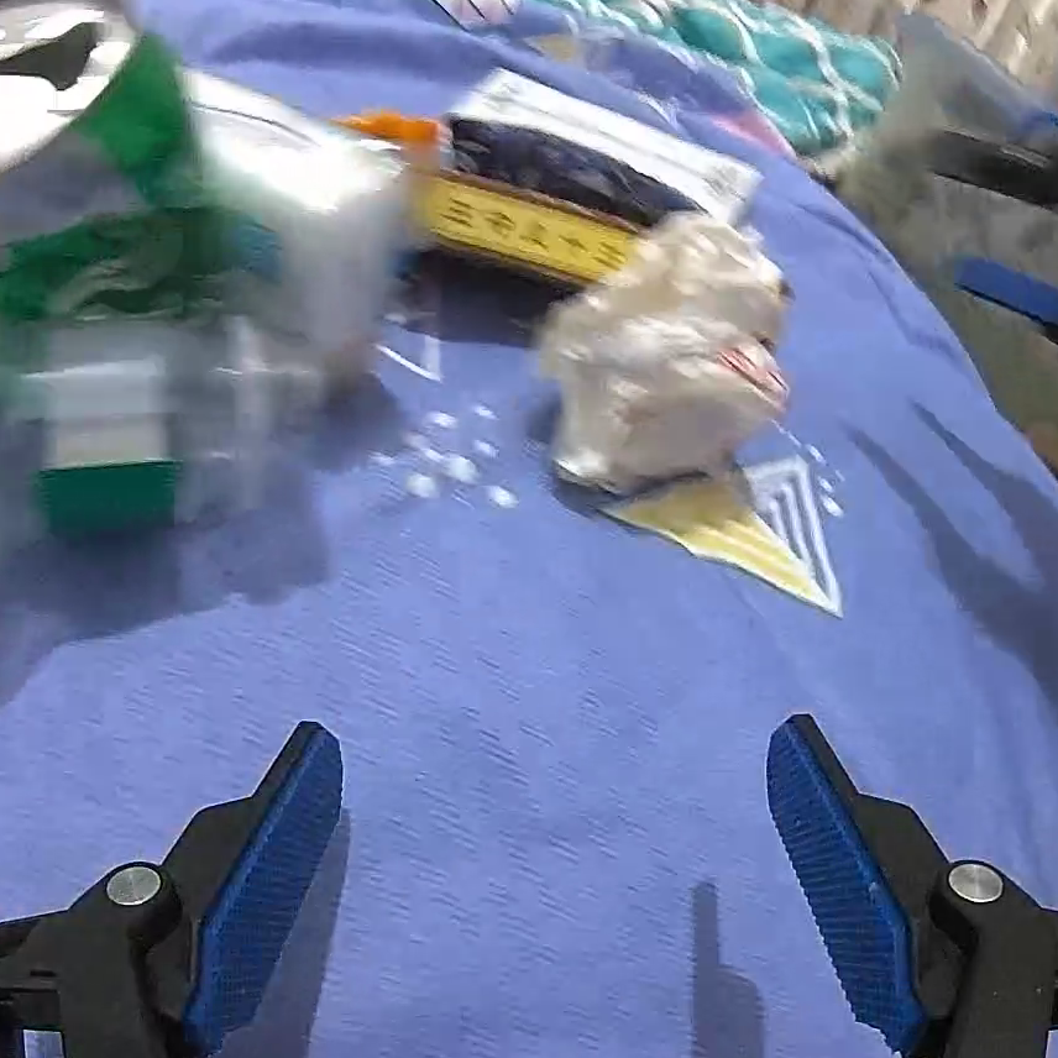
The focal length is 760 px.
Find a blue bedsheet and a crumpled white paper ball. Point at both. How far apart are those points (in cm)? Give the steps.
Blue bedsheet: at (553, 659), depth ≈ 16.8 cm
Crumpled white paper ball: at (664, 346), depth ≈ 17.5 cm
Difference in the image plane ≈ 7.7 cm
Depth difference = 17.5 − 16.8 = 0.7 cm
Total distance = √(difference in the image plane² + depth difference²) = √(7.7² + 0.7²) = 7.7 cm
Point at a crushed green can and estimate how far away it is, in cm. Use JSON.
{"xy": [9, 125], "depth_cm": 7.8}
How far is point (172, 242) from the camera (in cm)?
11.1
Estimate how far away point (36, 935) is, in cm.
6.4
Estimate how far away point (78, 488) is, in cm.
11.7
